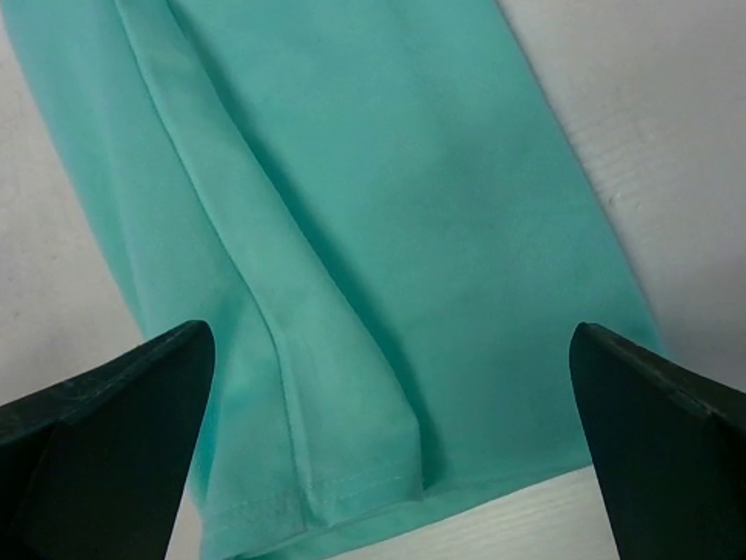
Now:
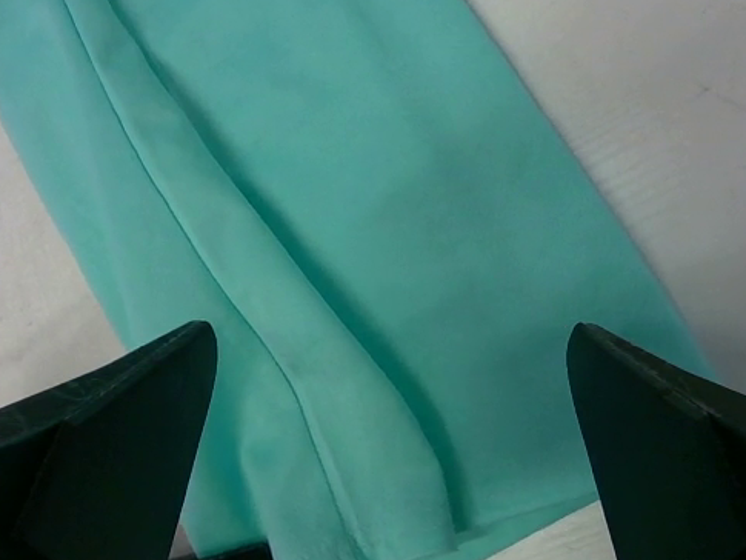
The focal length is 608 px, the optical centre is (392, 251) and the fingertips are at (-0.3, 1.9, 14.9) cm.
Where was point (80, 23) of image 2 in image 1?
out of view
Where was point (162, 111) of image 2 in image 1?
[178, 55]
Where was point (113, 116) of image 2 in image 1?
[128, 53]
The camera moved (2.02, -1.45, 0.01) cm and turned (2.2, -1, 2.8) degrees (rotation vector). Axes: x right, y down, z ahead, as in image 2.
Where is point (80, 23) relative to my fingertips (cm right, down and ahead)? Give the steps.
In image 1: out of view, so can't triangulate
Depth ~ 27.5 cm
Right of the camera ~ -14.3 cm
Down from the camera ~ -10.5 cm
From the fingertips = (right, down, depth) - fingertips = (-14.3, -10.5, 27.5) - (-0.3, 1.9, 14.9) = (-14.0, -12.4, 12.6) cm
If I closed now, would that point be between the fingertips? no
